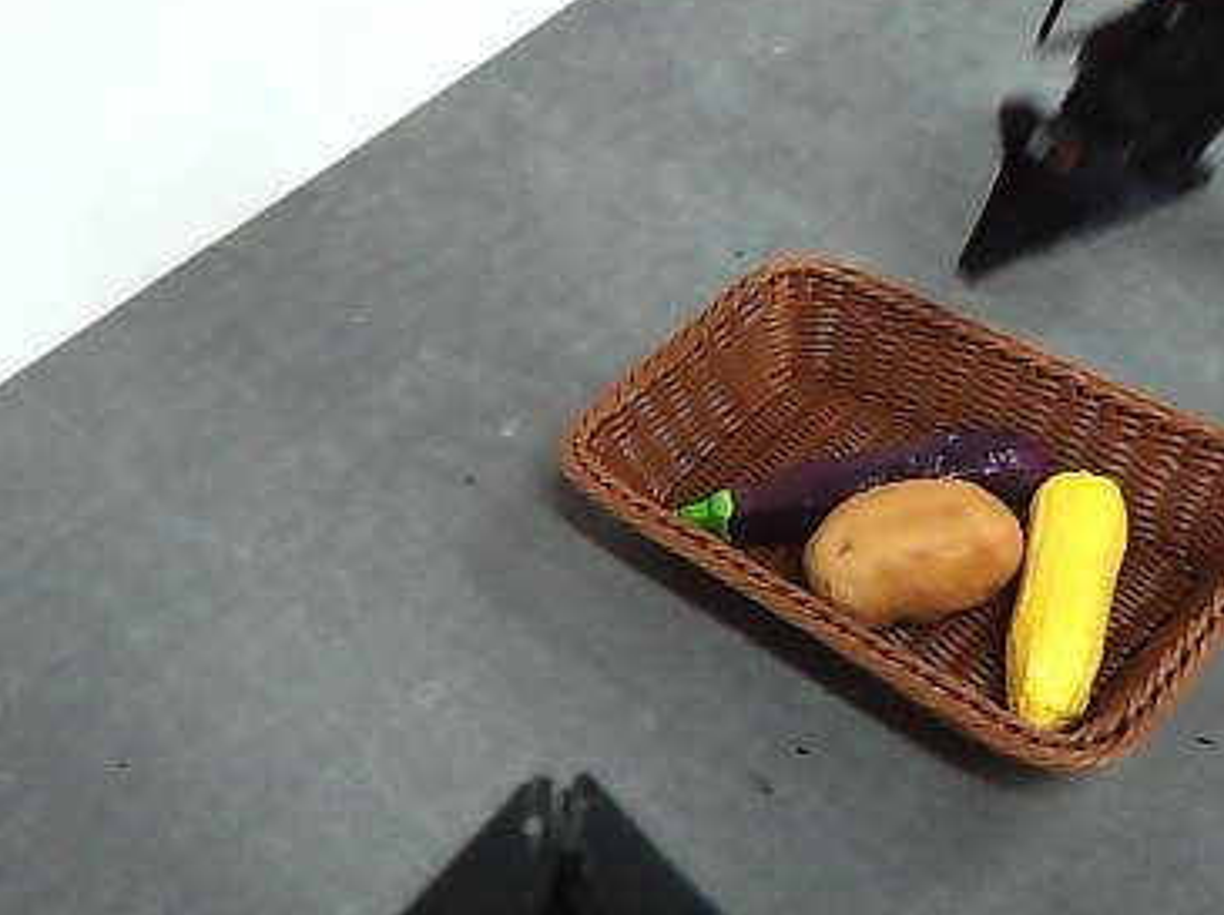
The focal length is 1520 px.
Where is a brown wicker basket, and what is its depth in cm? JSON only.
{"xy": [1155, 467], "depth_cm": 69.0}
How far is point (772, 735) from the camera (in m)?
0.659
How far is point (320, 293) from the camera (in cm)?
91.7
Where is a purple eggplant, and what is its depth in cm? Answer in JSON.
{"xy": [796, 497], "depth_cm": 70.7}
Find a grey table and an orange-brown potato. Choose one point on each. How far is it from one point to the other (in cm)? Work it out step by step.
Grey table: at (236, 584), depth ≈ 76.7 cm
Orange-brown potato: at (910, 554), depth ≈ 65.2 cm
Difference across the image ≈ 31.4 cm
Depth difference = 76.7 - 65.2 = 11.5 cm
Distance = √(difference across the image² + depth difference²) = √(31.4² + 11.5²) = 33.4 cm
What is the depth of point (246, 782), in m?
0.685
